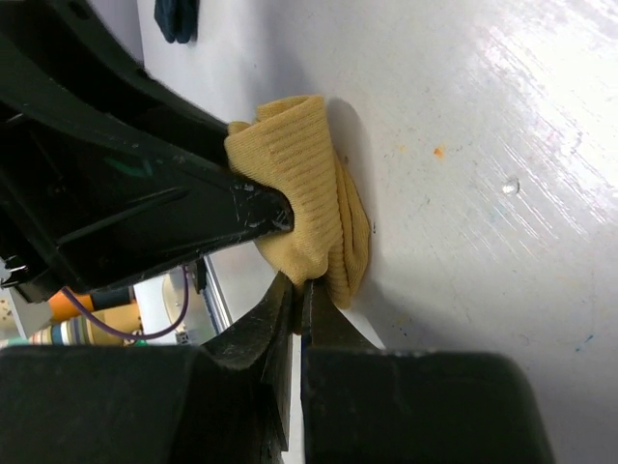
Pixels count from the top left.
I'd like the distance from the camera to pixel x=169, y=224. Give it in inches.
It's about 5.2 in away.
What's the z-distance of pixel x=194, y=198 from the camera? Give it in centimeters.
It's about 12.5 cm away.
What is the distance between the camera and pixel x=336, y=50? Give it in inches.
Estimated at 4.8 in.
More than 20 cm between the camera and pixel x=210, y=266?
Yes.
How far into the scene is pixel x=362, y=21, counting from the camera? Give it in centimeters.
Close to 10.7 cm.
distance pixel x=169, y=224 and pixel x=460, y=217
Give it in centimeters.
approx 9.5 cm
